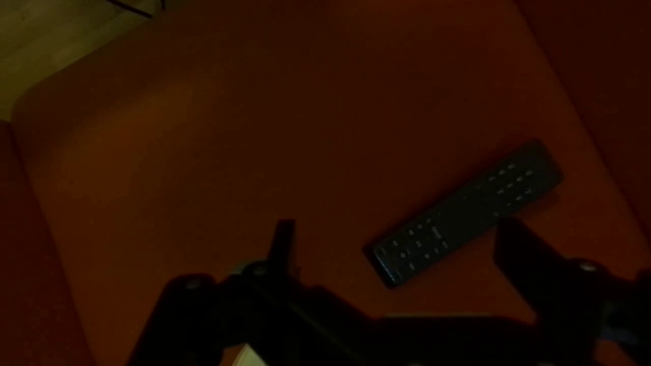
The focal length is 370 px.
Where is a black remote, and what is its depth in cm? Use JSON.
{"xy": [525, 176], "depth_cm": 32.9}
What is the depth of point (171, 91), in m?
0.396
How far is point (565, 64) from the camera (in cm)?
34.6
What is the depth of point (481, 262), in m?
0.346
